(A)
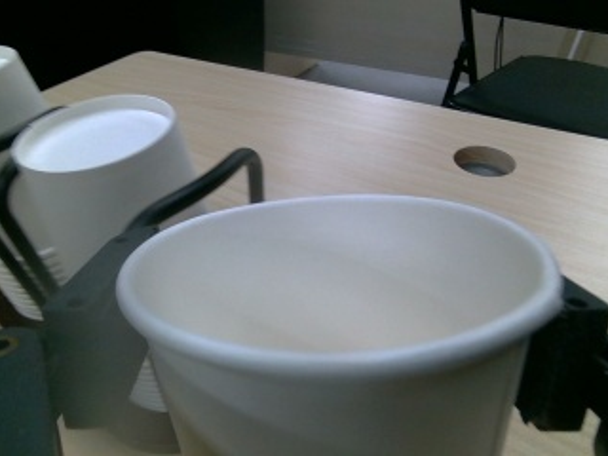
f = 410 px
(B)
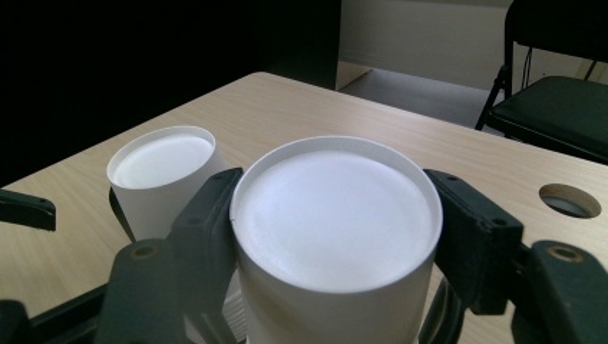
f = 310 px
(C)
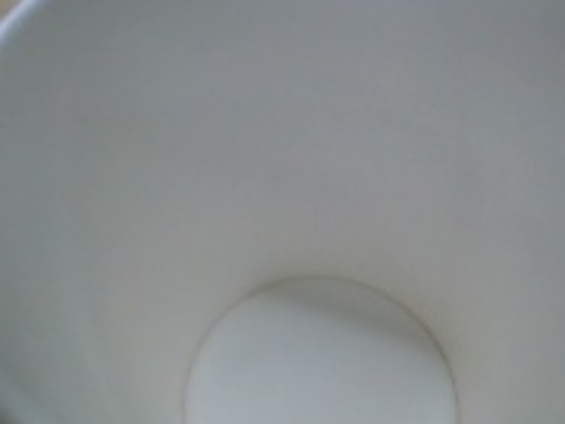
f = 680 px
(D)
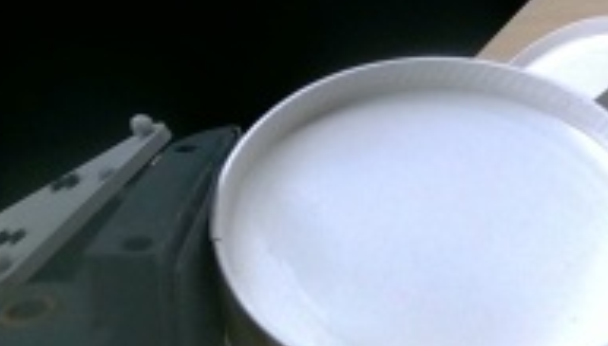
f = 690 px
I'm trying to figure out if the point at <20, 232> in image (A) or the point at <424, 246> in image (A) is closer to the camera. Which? The point at <424, 246> in image (A) is nearer the lens.
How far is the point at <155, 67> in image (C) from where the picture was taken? 81 mm from the camera.
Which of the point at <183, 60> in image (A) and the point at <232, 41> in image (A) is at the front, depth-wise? Looks like the point at <183, 60> in image (A).
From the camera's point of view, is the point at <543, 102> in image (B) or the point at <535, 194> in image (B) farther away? That would be the point at <543, 102> in image (B).
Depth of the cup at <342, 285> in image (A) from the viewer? That's 92 mm.
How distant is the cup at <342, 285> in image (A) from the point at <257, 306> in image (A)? About 19 mm.
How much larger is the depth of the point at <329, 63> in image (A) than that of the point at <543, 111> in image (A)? Around 1383 mm deeper.
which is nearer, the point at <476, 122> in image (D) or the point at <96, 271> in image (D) It's the point at <96, 271> in image (D).
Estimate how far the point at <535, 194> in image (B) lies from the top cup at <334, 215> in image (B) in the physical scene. 331 mm
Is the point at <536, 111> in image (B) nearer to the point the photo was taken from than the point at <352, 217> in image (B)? no
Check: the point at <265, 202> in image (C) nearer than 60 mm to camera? no
